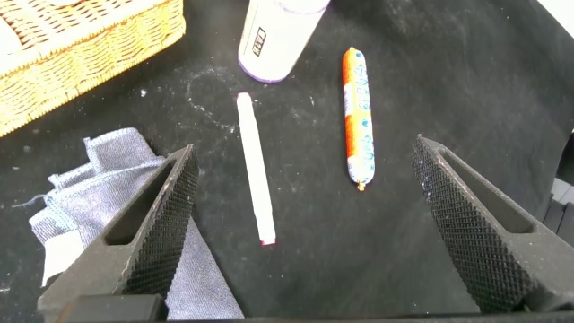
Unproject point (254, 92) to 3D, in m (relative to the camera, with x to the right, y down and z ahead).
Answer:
(-0.029, -0.074, 0.316)

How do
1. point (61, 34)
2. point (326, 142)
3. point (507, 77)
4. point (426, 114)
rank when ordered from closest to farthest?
point (61, 34), point (326, 142), point (426, 114), point (507, 77)

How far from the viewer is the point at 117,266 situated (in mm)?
67

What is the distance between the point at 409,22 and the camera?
431 millimetres

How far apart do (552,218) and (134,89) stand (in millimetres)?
590

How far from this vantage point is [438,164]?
0.333 ft

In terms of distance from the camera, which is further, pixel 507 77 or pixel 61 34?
pixel 507 77

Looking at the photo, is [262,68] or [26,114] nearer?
[26,114]

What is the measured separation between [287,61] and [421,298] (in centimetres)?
28.0

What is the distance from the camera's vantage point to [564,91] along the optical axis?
0.498 m

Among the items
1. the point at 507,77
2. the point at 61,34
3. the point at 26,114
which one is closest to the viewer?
the point at 61,34

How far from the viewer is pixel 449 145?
380 millimetres

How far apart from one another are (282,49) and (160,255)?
0.237m

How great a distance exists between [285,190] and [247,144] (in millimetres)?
60

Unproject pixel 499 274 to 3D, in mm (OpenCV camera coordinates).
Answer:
(57, 30, 75)

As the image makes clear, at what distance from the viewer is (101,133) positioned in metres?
0.256

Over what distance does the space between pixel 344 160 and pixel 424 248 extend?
13.1 cm

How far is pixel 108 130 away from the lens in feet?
0.849

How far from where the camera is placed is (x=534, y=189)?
0.403 meters

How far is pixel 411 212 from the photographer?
1.076ft

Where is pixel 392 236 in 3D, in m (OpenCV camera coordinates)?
(0.119, 0.082, 0.311)

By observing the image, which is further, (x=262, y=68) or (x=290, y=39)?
(x=262, y=68)

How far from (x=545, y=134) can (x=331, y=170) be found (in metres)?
0.387
